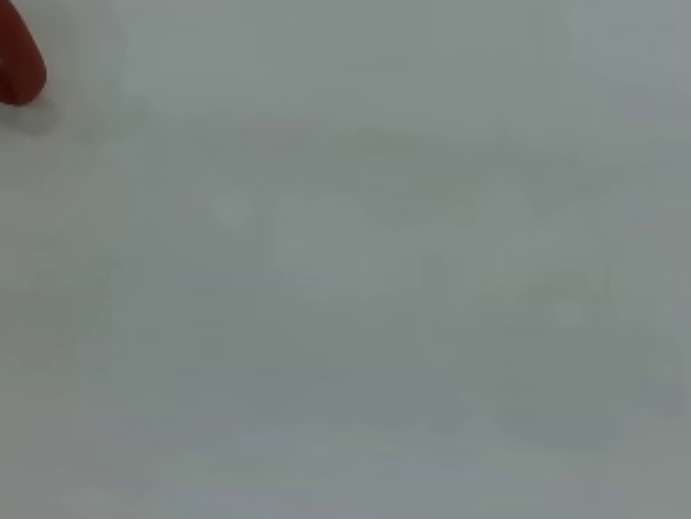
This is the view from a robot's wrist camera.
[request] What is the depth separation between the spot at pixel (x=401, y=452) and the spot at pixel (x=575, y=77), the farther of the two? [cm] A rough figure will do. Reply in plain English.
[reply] The spot at pixel (x=575, y=77) sits 8 centimeters further back.
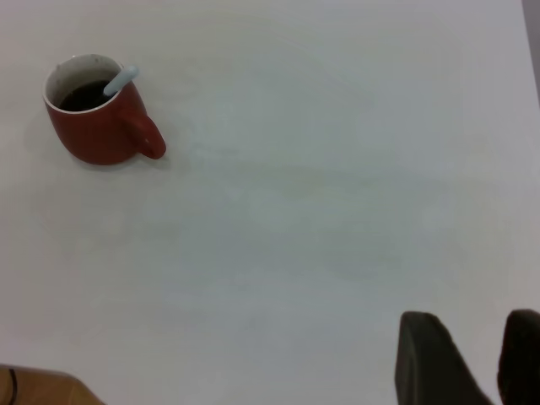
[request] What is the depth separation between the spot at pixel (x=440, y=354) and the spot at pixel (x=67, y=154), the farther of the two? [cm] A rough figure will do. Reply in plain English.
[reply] The spot at pixel (x=67, y=154) sits 49 centimeters further back.
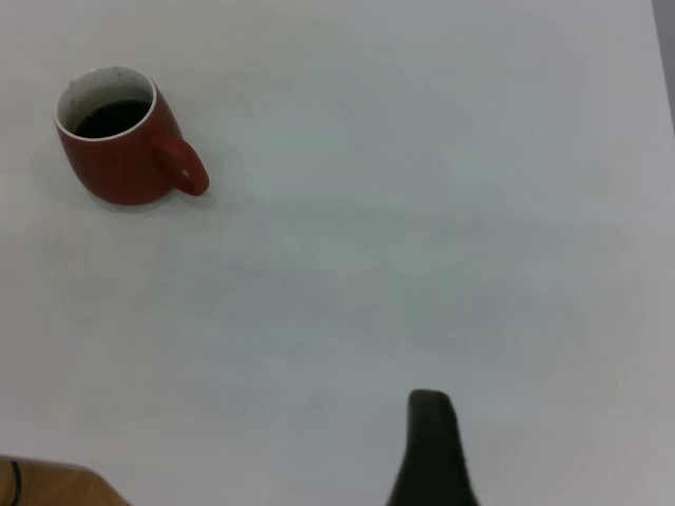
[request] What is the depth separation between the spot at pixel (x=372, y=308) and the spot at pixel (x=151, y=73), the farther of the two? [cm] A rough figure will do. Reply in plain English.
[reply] The spot at pixel (x=151, y=73) sits 12 centimeters further back.
